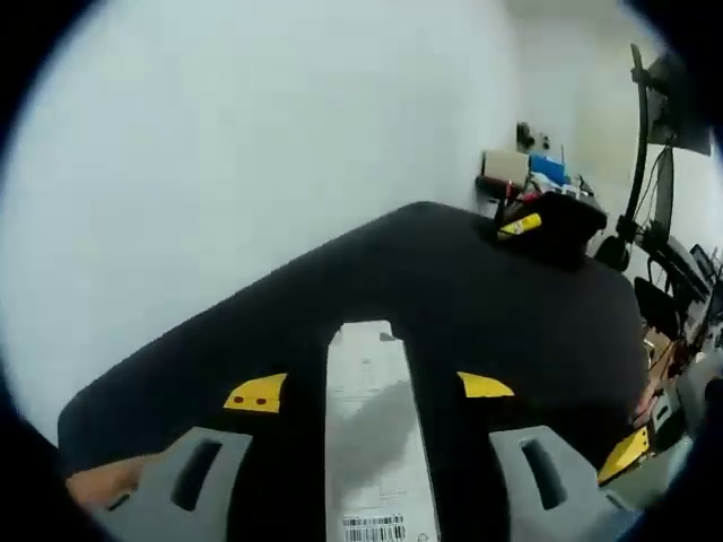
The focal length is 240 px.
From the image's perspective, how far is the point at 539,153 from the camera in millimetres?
1444

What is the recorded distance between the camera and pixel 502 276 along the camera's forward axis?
0.369m

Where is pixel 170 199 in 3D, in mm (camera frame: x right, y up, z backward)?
(-283, 104, -246)

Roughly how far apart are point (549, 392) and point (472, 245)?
332mm

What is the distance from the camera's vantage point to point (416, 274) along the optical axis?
0.390m

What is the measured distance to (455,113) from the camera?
68.4 centimetres

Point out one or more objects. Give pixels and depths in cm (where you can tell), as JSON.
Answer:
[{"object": "long white box", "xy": [374, 451], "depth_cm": 12.7}, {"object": "monitor stand", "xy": [644, 147]}]

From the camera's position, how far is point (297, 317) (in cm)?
32.7

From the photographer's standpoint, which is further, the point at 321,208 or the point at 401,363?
the point at 321,208

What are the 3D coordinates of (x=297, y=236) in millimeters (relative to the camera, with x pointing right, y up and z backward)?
(-135, 68, -450)

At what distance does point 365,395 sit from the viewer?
164 mm

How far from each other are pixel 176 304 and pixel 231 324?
113 mm

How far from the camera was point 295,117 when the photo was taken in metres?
0.343

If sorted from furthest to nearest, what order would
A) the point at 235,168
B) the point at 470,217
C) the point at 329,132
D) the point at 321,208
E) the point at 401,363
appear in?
the point at 470,217 → the point at 321,208 → the point at 329,132 → the point at 235,168 → the point at 401,363

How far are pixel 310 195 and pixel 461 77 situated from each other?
2.561 feet

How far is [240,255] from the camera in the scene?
0.372m

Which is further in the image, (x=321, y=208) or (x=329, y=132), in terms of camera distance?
(x=321, y=208)

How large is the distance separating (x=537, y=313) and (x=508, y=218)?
246 millimetres
